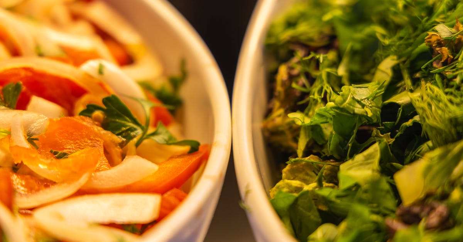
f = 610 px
- the sliced onion at 122,174 camera depth: 0.205 m
- nearer item, the green parsley leaf at 132,124 vs the spot at 91,49: The green parsley leaf at 132,124
- distance from the green parsley leaf at 132,124 to the sliced onion at 122,174: 0.027 m
- camera-to-sliced tomato at 164,174 distance: 0.213 m
- the sliced tomato at 164,174–the spot at 306,11 distance: 0.108 m
